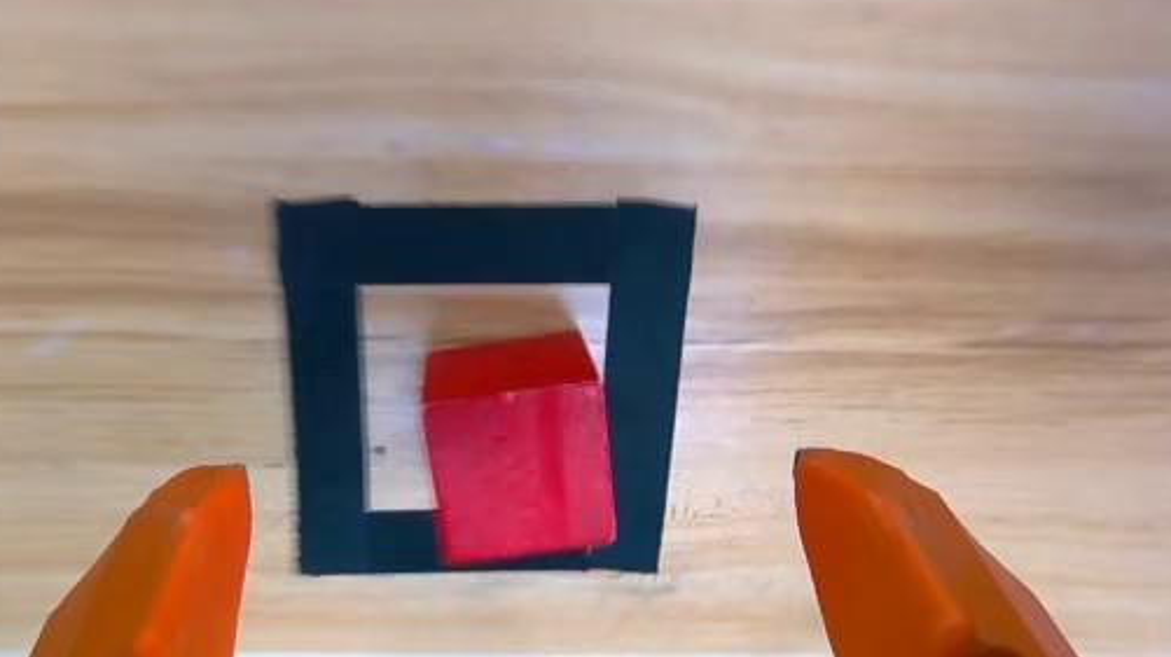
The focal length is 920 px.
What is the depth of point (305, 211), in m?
0.222
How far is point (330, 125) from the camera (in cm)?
21.5
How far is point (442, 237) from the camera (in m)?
0.225
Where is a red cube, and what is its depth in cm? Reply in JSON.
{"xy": [513, 410], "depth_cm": 19.9}
